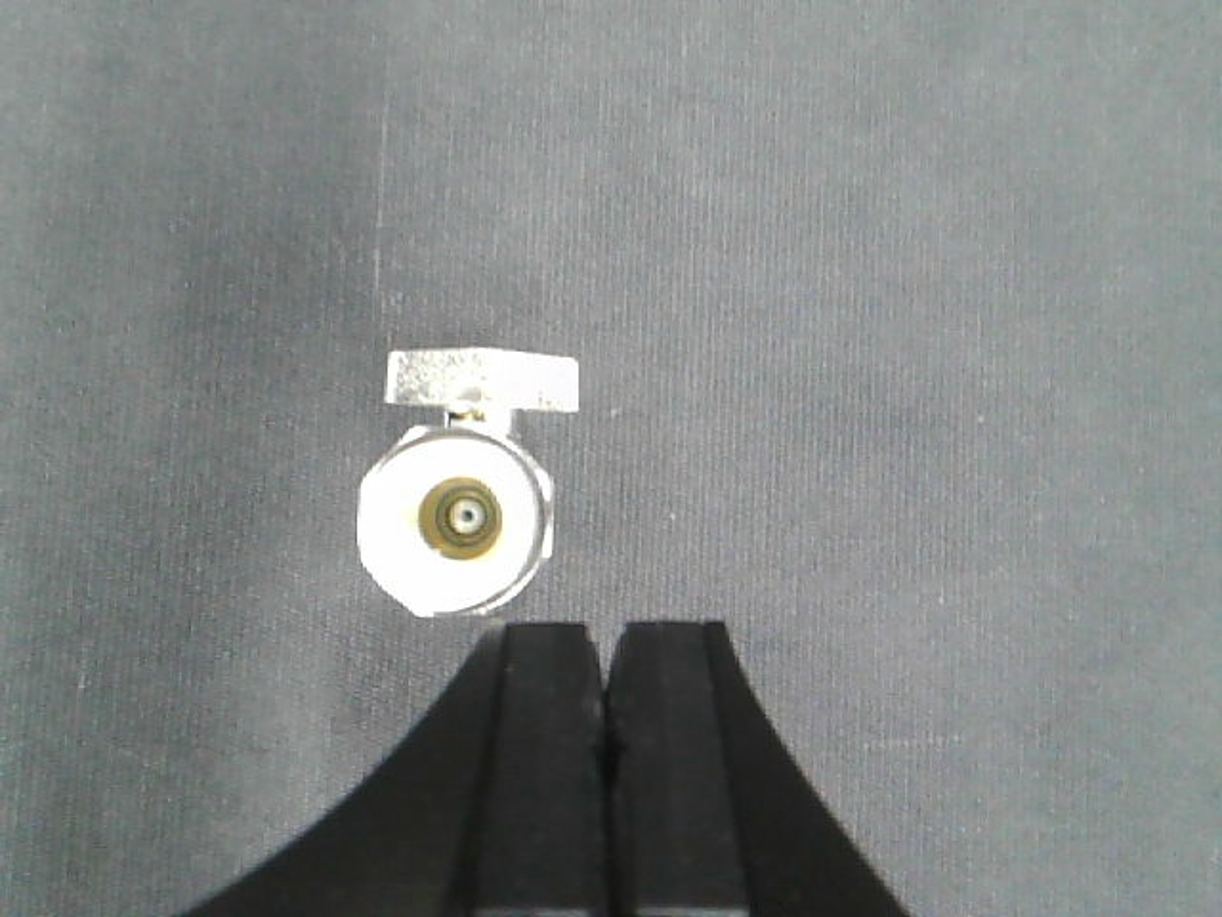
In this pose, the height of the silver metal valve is 0.081 metres.
